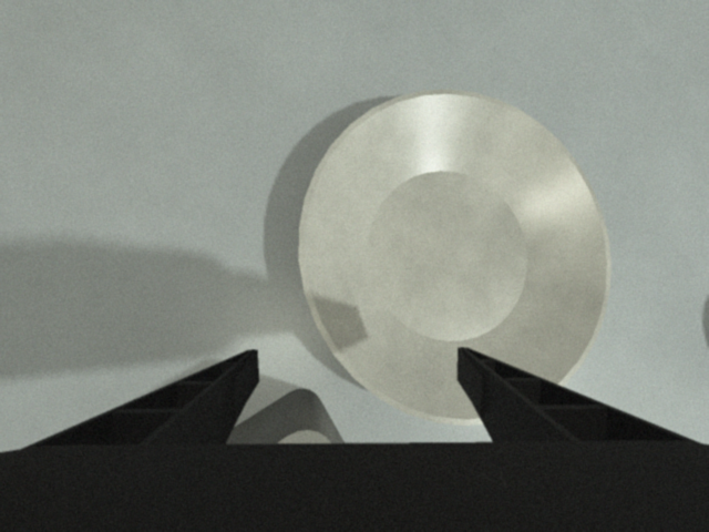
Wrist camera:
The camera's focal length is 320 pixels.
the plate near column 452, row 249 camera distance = 192 millimeters.
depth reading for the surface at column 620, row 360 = 210 millimeters.
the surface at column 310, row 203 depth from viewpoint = 158 millimeters.
